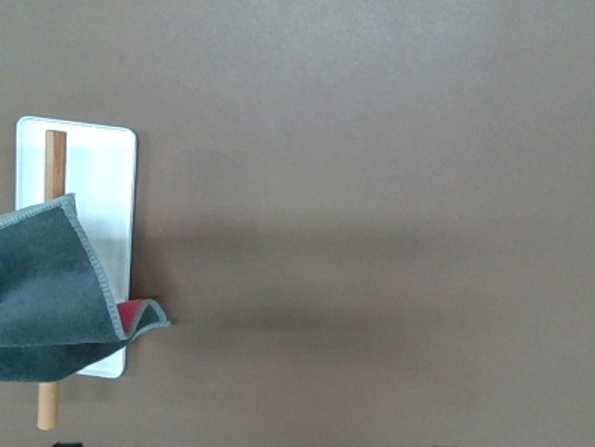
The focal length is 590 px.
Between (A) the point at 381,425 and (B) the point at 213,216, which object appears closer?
(B) the point at 213,216

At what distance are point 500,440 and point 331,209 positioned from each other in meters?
0.288

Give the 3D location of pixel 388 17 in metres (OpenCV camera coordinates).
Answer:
(0.078, -0.175, 0.500)

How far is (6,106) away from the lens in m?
0.527

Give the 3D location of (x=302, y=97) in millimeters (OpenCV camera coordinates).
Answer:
(5, -110, 516)

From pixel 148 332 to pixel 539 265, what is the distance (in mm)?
376

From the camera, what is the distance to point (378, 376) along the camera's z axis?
566 mm

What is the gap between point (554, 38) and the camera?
1.635 feet

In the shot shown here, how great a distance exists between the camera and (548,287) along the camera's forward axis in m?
0.542

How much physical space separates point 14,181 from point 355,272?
12.90 inches

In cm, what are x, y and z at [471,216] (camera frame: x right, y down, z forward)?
(15.8, -0.6, 53.1)

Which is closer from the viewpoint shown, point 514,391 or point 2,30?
point 2,30

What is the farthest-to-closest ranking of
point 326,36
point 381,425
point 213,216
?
point 381,425, point 213,216, point 326,36

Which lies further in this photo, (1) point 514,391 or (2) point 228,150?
(1) point 514,391

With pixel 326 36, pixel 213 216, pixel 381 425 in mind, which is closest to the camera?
pixel 326 36

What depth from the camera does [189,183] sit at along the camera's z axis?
536 mm

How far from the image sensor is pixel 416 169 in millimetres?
525

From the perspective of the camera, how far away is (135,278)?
55.6 cm

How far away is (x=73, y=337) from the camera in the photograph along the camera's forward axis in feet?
1.389

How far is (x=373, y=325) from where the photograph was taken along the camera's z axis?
0.556 metres

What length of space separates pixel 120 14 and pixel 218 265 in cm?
23.7

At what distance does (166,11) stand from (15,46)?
139 mm

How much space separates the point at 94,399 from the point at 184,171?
0.824ft
